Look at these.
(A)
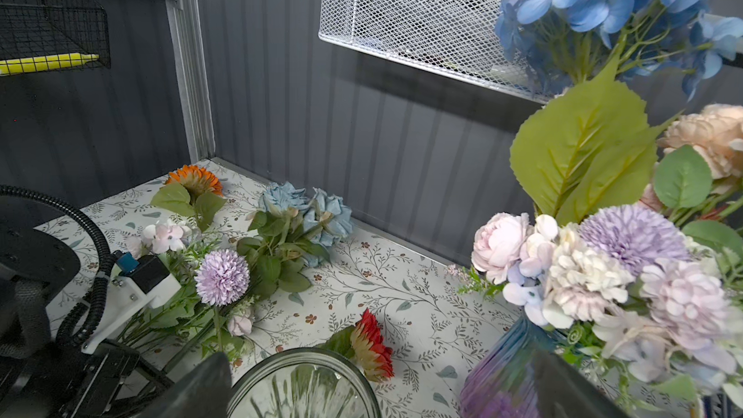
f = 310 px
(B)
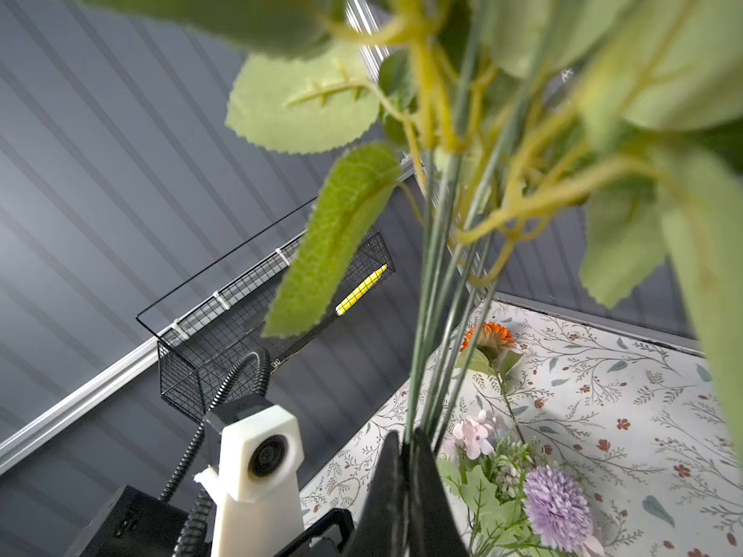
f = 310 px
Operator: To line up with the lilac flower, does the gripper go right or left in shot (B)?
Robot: Right
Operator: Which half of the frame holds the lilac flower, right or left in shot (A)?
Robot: Left
